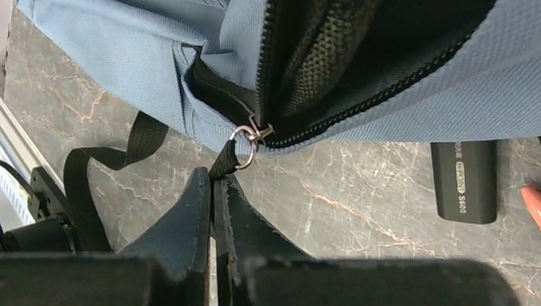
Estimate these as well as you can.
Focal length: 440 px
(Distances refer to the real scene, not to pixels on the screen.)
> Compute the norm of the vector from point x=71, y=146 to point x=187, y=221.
Roughly 40.2 centimeters
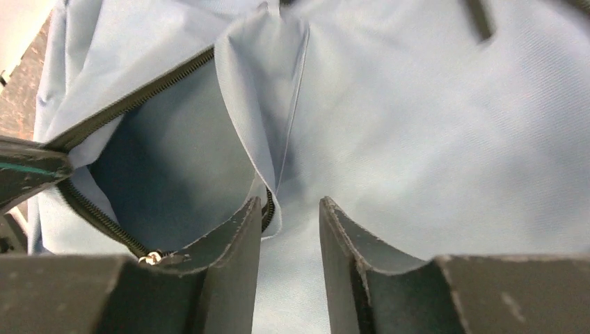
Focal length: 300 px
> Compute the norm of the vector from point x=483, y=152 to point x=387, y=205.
Roughly 5.8 centimeters
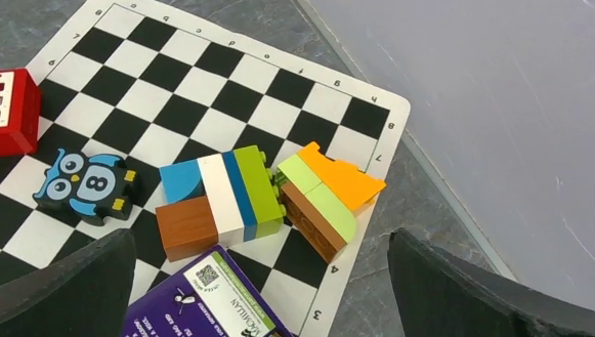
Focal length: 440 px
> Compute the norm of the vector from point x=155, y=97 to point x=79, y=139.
Roughly 7.5 centimeters
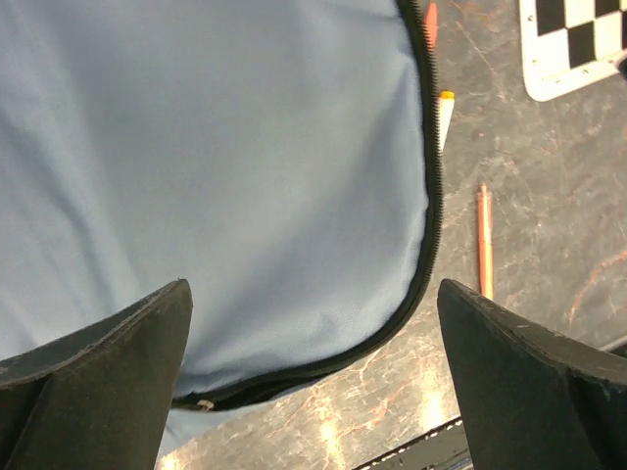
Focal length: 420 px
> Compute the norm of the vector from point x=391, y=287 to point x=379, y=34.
Roughly 13.2 centimeters
